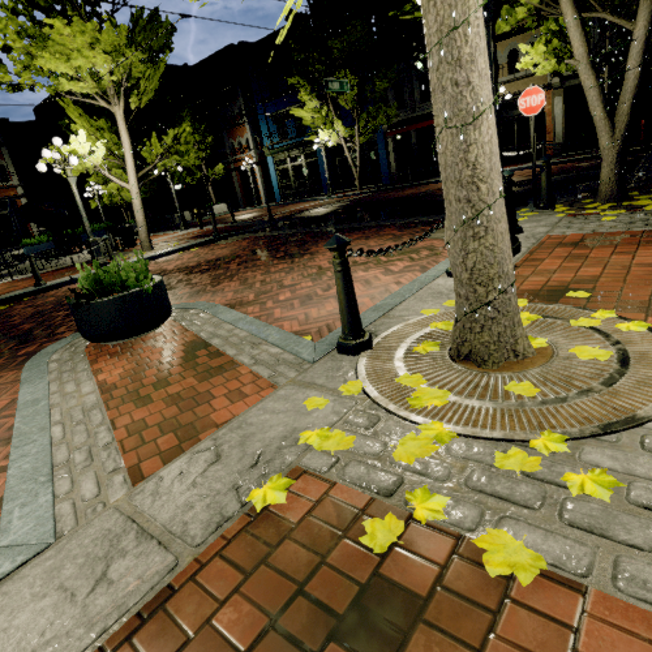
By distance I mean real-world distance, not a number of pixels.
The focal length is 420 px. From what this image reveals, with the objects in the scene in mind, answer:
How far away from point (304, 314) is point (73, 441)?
8.65 feet

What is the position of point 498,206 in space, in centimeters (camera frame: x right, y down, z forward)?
(96, -67, 235)

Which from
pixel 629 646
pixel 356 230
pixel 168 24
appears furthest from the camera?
pixel 168 24

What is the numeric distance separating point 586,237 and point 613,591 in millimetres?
4890

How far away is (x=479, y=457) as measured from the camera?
74.6 inches

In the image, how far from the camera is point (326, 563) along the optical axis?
5.09 ft

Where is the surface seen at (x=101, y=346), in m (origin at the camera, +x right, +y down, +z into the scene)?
(-2.54, 0.22, 4.61)

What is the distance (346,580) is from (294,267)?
623 centimetres

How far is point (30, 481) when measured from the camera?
7.52 ft

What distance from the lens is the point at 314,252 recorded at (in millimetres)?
8487

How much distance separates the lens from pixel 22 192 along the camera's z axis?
2698 cm

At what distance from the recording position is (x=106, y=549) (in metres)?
1.75

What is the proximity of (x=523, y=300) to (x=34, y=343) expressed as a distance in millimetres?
6172

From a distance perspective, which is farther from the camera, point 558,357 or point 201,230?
point 201,230

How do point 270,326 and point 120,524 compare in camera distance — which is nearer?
point 120,524

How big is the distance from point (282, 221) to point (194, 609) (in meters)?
16.4

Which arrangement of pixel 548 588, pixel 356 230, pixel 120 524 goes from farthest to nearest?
pixel 356 230 → pixel 120 524 → pixel 548 588

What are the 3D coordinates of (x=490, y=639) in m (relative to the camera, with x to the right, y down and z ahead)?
(0.47, 0.89, 1.24)

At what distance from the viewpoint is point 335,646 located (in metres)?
1.28

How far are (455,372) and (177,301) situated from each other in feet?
16.7

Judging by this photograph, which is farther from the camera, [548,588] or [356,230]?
[356,230]

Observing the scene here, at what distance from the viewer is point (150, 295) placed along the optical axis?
4482 mm

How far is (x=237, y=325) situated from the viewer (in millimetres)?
4290
